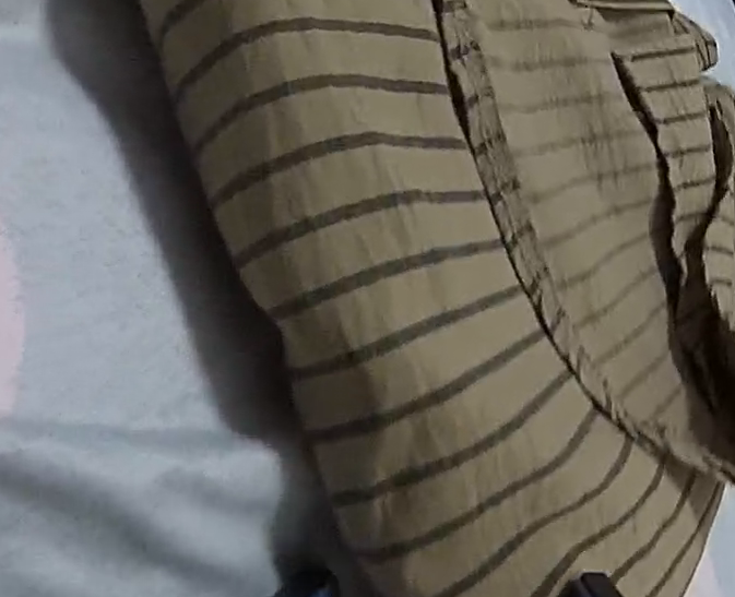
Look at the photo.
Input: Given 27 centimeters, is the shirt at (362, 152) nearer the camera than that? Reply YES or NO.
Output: YES
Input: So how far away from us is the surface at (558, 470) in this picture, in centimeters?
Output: Roughly 13.8 centimeters from the viewpoint.
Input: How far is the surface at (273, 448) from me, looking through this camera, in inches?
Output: It's roughly 5.5 inches from the lens.
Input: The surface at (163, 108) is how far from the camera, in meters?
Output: About 0.151 meters.
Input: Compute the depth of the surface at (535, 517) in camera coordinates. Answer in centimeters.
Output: Roughly 13.1 centimeters from the viewpoint.
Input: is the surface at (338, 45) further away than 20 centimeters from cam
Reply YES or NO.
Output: NO
